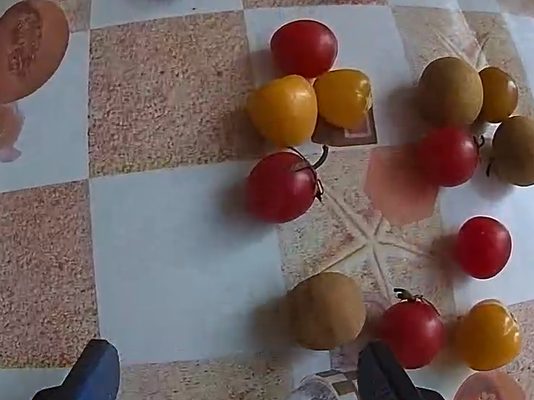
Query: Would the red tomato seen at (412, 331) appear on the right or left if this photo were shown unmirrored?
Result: right
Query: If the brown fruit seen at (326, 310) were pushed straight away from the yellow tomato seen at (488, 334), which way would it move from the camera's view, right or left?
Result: left
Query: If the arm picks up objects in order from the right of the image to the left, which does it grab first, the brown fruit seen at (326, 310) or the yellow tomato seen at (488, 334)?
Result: the yellow tomato
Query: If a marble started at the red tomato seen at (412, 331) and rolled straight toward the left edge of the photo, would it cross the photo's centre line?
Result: yes
